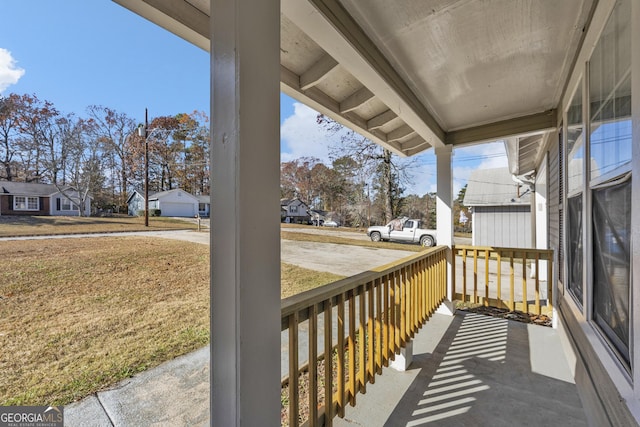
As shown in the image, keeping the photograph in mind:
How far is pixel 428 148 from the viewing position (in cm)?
353

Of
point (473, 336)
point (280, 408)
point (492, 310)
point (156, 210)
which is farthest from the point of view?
point (492, 310)

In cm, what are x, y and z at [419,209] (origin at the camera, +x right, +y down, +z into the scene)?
(482, -19, 1290)

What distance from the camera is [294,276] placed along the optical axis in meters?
3.74

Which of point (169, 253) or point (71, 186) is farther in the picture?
point (169, 253)

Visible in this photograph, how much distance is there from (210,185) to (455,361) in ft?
7.99

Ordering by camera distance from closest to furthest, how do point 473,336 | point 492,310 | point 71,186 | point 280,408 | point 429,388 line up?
1. point 280,408
2. point 71,186
3. point 429,388
4. point 473,336
5. point 492,310

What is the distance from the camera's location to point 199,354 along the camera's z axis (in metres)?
2.19

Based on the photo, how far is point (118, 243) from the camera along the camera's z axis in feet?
7.33

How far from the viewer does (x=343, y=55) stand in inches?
54.6

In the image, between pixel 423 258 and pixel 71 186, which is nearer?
pixel 71 186

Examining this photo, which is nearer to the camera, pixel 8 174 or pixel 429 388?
pixel 8 174

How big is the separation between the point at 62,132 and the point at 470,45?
2.12 meters

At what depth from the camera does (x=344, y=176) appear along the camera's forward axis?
9.31 metres

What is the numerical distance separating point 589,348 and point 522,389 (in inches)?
27.6

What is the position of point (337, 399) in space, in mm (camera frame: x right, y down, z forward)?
(90, 960, 1374)

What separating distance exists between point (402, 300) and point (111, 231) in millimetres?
2258

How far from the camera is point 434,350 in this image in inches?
95.0

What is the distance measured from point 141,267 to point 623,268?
3276 mm

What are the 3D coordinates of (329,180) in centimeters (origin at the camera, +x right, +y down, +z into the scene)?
(30, -105, 848)

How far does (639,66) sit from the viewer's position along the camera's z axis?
0.80 m

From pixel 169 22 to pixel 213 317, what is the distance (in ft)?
3.62

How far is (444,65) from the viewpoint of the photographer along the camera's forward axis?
177 cm
